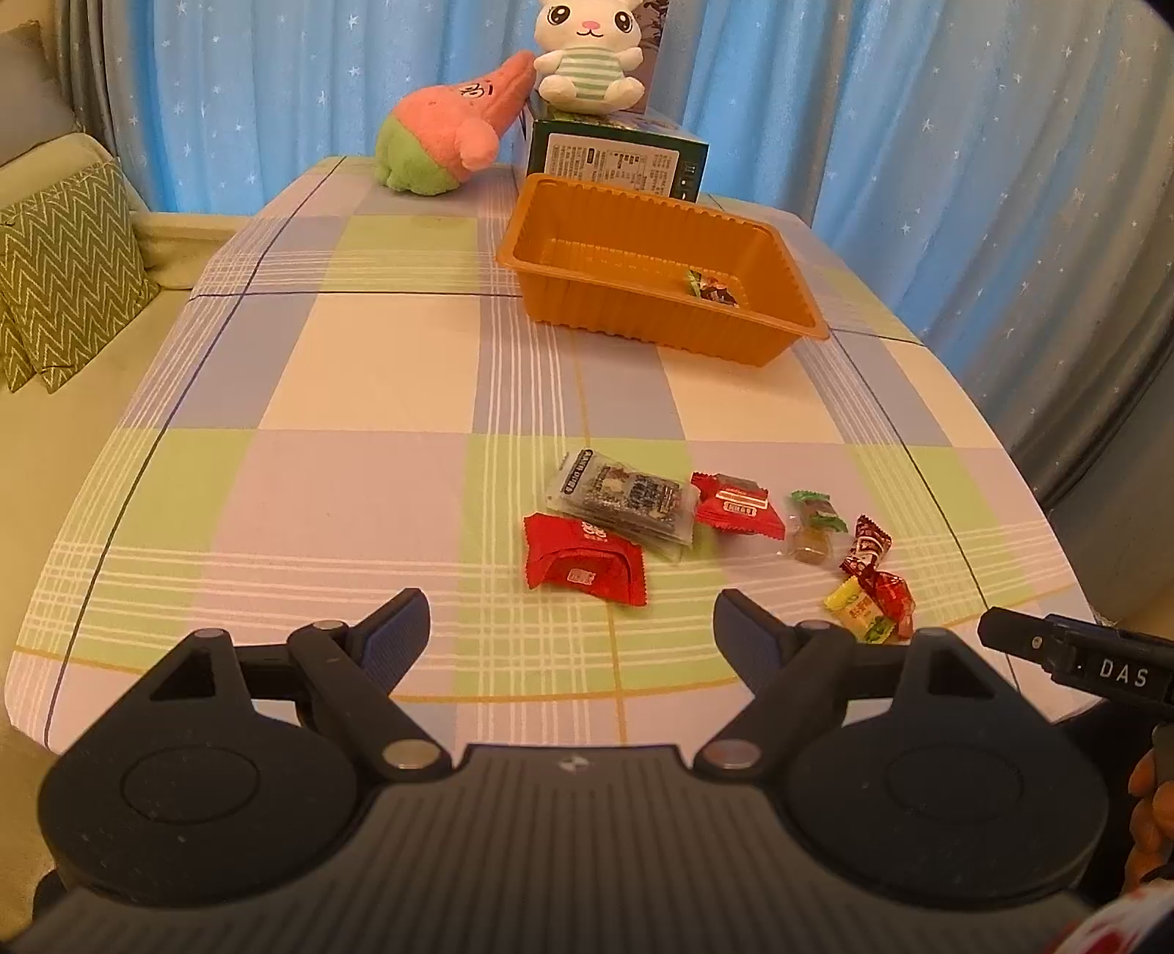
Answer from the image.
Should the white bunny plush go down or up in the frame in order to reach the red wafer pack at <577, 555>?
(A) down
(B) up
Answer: (A) down
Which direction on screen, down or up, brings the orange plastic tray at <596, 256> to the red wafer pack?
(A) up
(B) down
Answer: (B) down
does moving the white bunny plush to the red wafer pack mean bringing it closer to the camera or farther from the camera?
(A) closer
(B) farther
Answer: (A) closer
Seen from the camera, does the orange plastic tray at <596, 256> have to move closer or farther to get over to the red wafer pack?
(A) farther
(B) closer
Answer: (B) closer
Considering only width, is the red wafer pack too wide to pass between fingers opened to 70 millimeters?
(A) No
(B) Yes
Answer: (A) No
